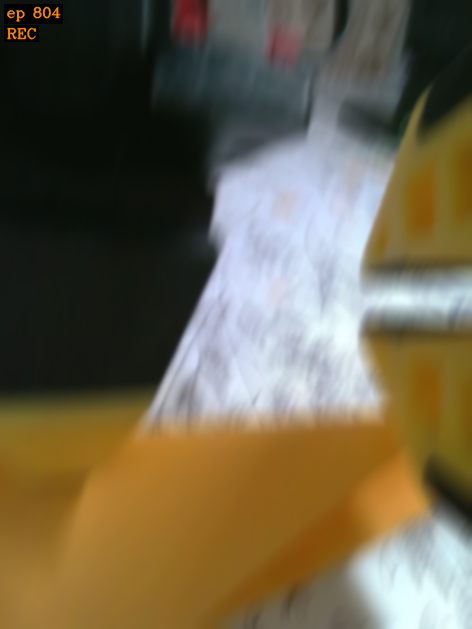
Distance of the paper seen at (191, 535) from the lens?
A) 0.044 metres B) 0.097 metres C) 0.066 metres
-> B) 0.097 metres
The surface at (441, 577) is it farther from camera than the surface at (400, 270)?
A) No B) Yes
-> B) Yes
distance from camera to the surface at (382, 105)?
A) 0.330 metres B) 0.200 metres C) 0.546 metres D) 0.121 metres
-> C) 0.546 metres
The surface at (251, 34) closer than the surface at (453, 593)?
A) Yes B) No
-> A) Yes
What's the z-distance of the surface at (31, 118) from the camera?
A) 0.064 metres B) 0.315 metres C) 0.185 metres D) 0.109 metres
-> A) 0.064 metres
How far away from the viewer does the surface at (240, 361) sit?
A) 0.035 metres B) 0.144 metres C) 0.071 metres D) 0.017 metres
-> B) 0.144 metres
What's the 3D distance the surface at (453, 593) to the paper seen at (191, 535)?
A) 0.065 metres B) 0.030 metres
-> A) 0.065 metres
